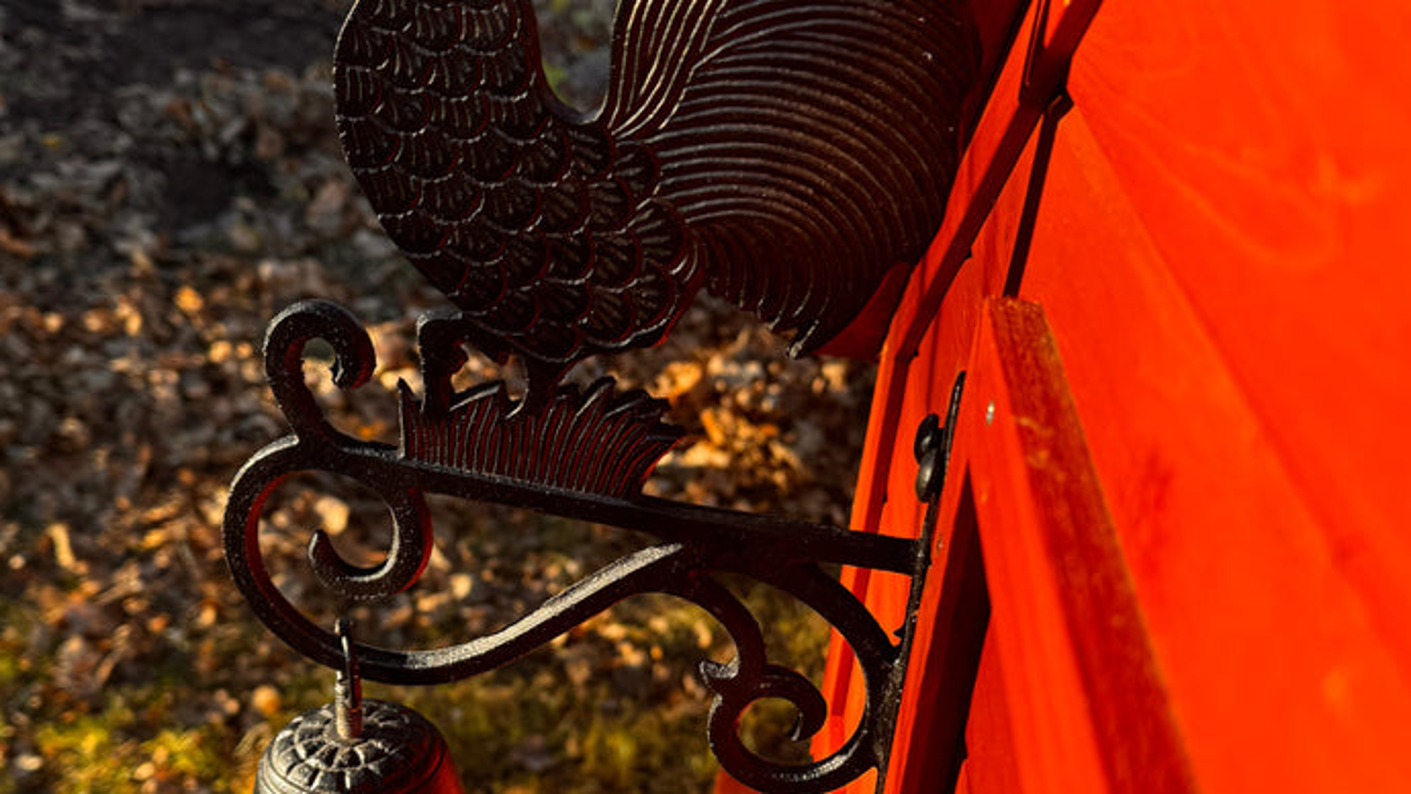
**Question:** what depth is the black cast iron bracket at (573, 486) at
**Answer:** ~0.409 m.

